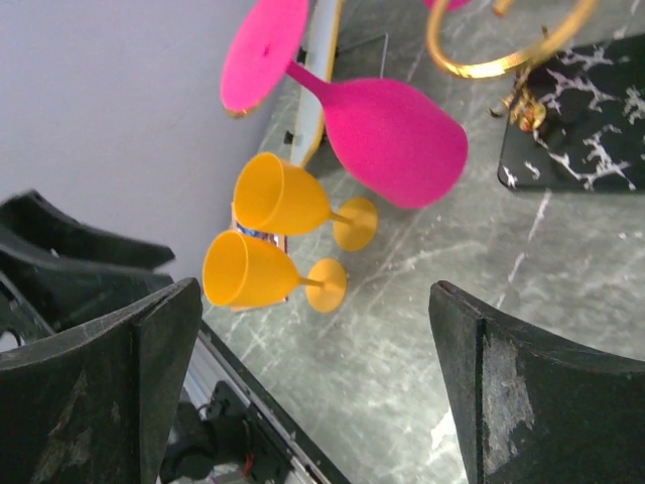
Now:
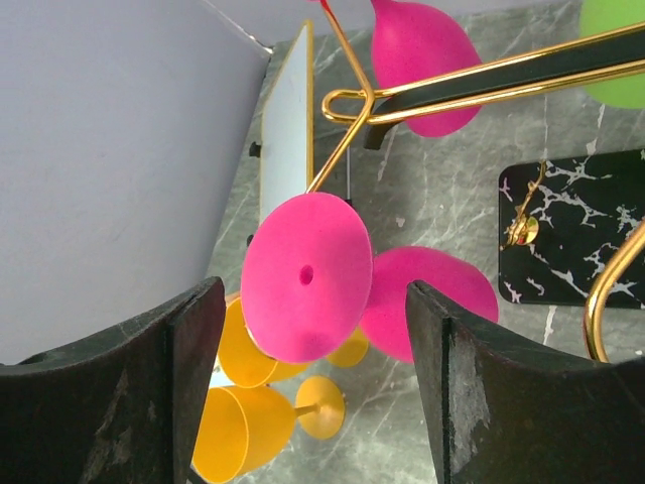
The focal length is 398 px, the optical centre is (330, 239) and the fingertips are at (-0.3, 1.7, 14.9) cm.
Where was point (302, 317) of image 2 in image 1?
[261, 78]
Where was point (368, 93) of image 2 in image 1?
out of view
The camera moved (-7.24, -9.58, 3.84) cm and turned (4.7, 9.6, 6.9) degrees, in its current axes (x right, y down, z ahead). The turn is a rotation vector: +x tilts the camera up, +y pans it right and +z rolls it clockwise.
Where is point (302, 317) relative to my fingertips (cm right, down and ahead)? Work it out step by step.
Same point in image 1: (261, 78)
Lens distortion: small
Corrected for the turn = (261, 78) rotated by (-4.7, -9.6, -6.9) degrees = (175, 122)
Shift in y = 122 - 317 = -195 px
Pixels from centre = 122 - 239 = -117 px
Depth = (focal length · move down - pixels from centre · move ahead) / shift = (398 · (-9.58) - (-117) · 3.84) / (-195) = (-3812.84 - (-449.28)) / (-195) = -3363.56 / (-195) = 17.2 cm
Right of the camera = (x - centre x) · depth / focal length = (302 - 330) · 17.2 / 398 = -1.2 cm
Down from the camera = (y - centre y) · depth / focal length = (317 - 239) · 17.2 / 398 = 3.4 cm
Offset = (right, down, depth) - fingertips = (-1.2, 3.4, 17.2) - (-0.3, 1.7, 14.9) = (-0.9, 1.7, 2.3) cm
If I closed now, would that point be between the fingertips? no
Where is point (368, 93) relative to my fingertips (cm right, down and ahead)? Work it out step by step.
Same point in image 1: out of view, so can't triangulate
Depth by eye ≈ 19.2 cm
Right of the camera = (x - centre x) · depth / focal length = (368 - 330) · 19.2 / 398 = 1.8 cm
Down from the camera = (y - centre y) · depth / focal length = (93 - 239) · 19.2 / 398 = -7.0 cm
Offset = (right, down, depth) - fingertips = (1.8, -7.0, 19.2) - (-0.3, 1.7, 14.9) = (2.1, -8.7, 4.3) cm
If I closed now, would that point be between the fingertips? no
